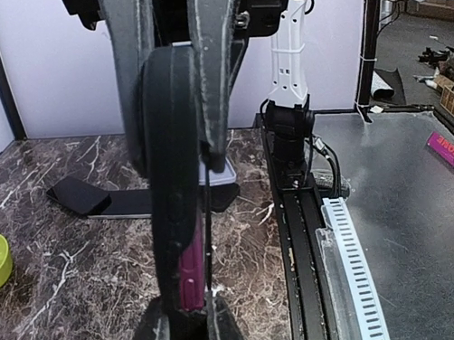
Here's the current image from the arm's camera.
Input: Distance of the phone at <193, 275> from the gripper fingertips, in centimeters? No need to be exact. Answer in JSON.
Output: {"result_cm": 3}
